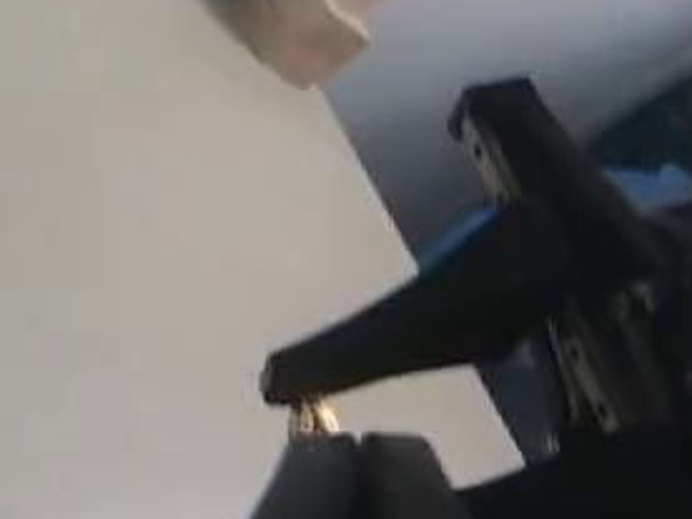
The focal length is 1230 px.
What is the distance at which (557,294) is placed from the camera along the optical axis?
285 mm

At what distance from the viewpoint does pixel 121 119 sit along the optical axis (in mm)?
715

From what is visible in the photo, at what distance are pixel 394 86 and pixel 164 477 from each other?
0.801 meters

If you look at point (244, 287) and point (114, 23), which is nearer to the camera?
point (244, 287)

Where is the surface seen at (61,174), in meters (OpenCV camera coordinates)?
(-0.142, -0.043, 0.618)

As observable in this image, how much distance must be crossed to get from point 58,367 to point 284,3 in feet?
1.830

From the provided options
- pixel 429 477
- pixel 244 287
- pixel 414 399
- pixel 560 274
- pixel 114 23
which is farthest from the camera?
pixel 414 399

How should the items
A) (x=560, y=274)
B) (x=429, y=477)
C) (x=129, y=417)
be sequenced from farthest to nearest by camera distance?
(x=129, y=417) > (x=560, y=274) > (x=429, y=477)

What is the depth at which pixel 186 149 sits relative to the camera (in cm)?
77.4

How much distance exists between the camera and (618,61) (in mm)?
1438

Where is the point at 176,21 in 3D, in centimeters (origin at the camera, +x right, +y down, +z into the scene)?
(-12.4, -17.4, 89.6)

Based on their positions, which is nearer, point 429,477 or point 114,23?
point 429,477

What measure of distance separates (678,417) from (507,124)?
8.8 cm

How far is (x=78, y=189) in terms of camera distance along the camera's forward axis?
24.59 inches

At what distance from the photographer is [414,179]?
1490mm

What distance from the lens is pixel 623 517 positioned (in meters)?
0.251

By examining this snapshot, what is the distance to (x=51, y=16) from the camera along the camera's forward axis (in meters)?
0.718

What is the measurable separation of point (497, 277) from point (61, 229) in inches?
13.88

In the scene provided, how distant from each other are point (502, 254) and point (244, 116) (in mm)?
635

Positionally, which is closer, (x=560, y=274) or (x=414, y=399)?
(x=560, y=274)

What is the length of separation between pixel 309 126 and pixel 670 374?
2.530ft

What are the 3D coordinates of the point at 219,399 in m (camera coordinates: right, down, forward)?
(-0.063, 0.070, 0.621)

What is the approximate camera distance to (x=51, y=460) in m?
0.483
